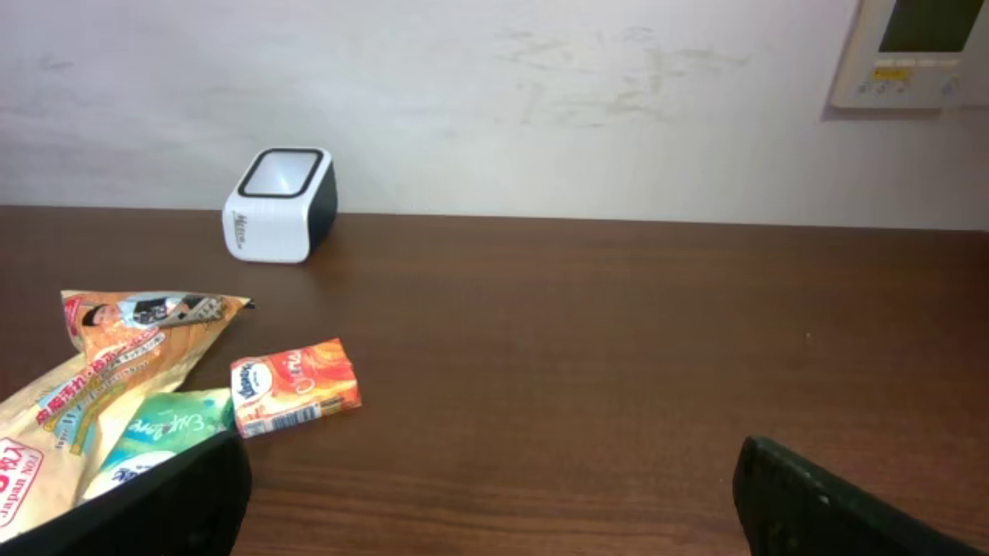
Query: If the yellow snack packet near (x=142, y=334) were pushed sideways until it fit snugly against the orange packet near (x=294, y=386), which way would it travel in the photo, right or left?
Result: Right.
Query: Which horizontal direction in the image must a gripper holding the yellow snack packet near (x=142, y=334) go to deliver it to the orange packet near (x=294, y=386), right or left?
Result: Right.
